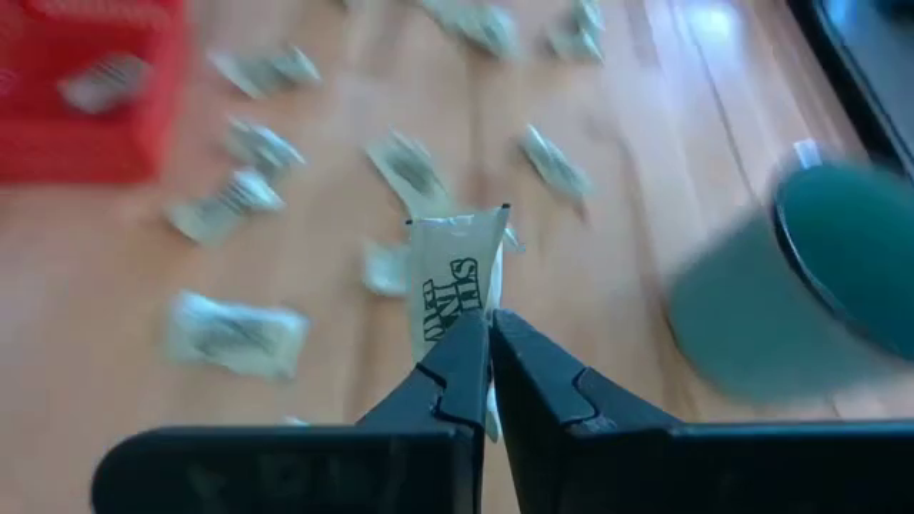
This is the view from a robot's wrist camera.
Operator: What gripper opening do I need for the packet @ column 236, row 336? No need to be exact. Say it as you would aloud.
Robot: three centimetres
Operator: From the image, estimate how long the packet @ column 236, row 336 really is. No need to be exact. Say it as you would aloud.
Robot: six centimetres
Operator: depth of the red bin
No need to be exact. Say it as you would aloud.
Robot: twenty-one centimetres
